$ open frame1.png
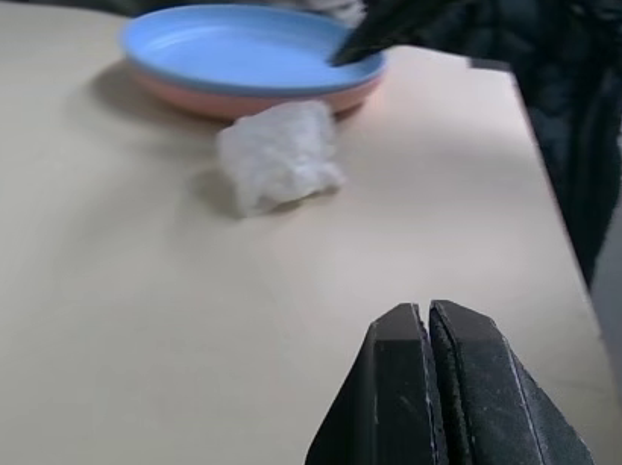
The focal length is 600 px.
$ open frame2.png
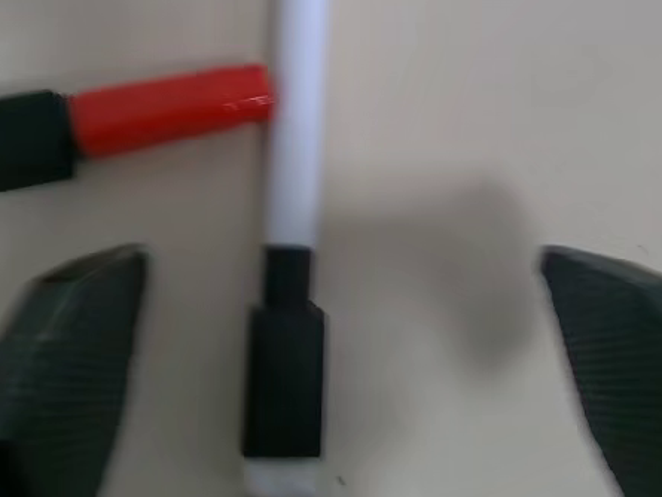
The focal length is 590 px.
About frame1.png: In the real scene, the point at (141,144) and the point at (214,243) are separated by 11.2 centimetres, point to point.
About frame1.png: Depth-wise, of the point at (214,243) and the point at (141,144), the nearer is the point at (214,243).
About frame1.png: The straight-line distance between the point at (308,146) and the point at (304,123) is 1.2 centimetres.
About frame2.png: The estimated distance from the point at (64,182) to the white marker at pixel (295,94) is 4.5 centimetres.
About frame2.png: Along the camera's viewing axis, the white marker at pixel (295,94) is 10.7 centimetres out.
